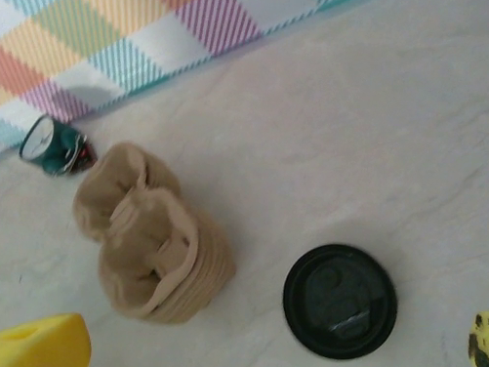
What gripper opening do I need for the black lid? 9 cm
